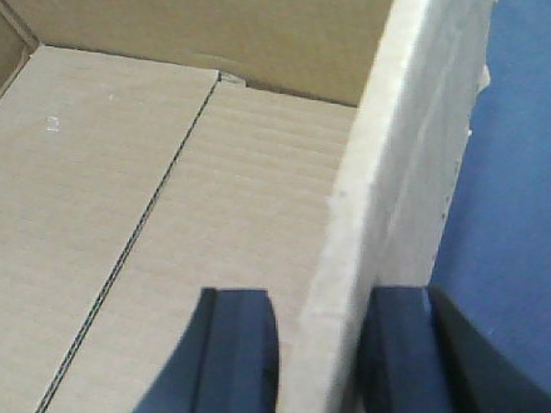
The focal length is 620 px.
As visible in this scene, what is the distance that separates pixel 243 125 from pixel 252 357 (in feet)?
0.86

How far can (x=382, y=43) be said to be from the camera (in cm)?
9.5

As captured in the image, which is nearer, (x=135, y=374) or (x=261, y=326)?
(x=261, y=326)

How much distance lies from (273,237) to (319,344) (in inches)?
8.92

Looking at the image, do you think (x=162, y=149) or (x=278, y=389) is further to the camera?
(x=162, y=149)

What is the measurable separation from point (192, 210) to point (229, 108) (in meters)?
0.06

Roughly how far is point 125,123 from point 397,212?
275 mm

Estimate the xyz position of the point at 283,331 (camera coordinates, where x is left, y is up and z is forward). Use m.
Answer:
(-0.004, -0.059, 0.298)

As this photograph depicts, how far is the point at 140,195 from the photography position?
33.7 cm

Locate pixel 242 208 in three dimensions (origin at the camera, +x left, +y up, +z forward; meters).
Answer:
(0.017, -0.001, 0.315)

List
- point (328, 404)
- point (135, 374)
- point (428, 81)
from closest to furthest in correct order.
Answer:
point (328, 404) → point (428, 81) → point (135, 374)

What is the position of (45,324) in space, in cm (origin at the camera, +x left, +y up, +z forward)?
(11.3, -5.8, 32.0)

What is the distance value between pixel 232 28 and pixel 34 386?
19.6 cm

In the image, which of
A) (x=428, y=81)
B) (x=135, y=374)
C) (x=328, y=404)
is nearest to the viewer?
(x=328, y=404)

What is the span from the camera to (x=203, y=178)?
332 millimetres

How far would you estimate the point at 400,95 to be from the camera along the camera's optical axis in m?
0.09

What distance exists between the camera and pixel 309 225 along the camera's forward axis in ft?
1.07

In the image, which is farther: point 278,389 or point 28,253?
point 28,253

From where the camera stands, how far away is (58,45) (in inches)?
16.18

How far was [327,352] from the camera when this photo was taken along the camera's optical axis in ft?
0.27

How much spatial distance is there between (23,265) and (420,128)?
0.28 meters

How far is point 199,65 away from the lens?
35.3cm

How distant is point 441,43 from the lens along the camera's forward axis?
121 mm
